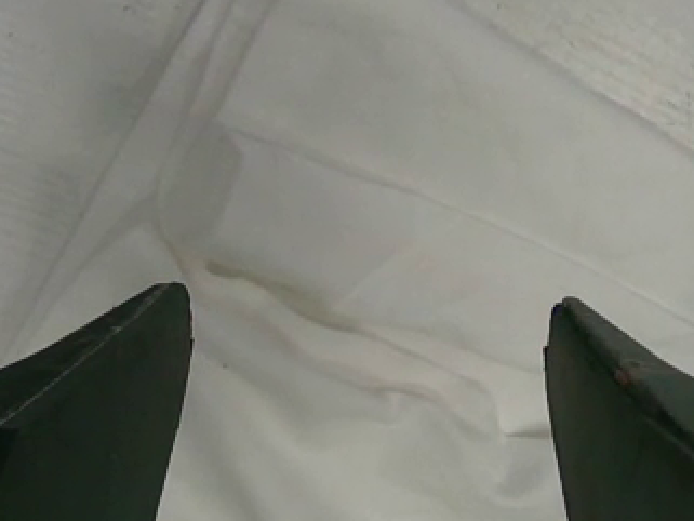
is the spot at 87,411 behind the spot at 623,260 depth-wise
Write 1 for yes and 0 for no.
Answer: 0
So how far away from us is the spot at 383,381 in this picture?
Answer: 284 mm.
How far is the spot at 519,487 from me, looking through this camera?
Answer: 320 mm.
distance from camera to the spot at 645,202?
Answer: 290 mm.
Judging from the image, how far is the spot at 87,411 from the spot at 623,260?
Answer: 231 mm.
What's the range from the camera to the spot at 506,63?
Answer: 256 mm.
Judging from the image, how far is the spot at 383,381 from the spot at 561,223?
Answer: 79 mm.
How far into the scene is the spot at 561,223, counting from the camera?
Answer: 283 mm.
